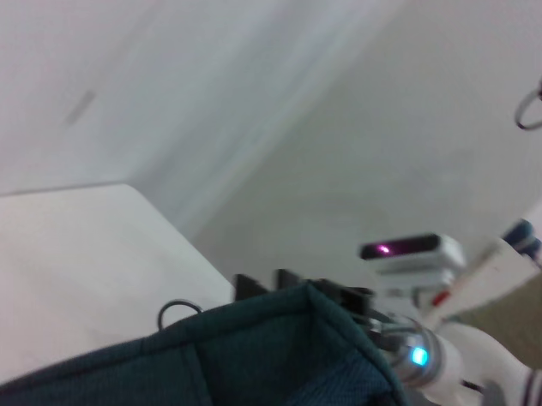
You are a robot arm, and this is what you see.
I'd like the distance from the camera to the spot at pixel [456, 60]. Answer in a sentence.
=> I'd estimate 1.42 m.
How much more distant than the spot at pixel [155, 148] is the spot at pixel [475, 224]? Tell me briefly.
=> Just about 0.74 m.
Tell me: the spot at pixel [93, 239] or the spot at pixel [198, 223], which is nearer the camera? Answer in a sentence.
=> It looks like the spot at pixel [93, 239] is nearer.
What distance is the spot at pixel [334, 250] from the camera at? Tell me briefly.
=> Roughly 1.57 m from the viewpoint.
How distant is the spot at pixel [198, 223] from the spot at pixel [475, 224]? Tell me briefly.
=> Around 0.78 m.
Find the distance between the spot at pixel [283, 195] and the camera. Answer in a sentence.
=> I'd estimate 1.56 m.
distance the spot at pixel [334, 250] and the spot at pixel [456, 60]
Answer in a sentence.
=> I get 0.63 m.
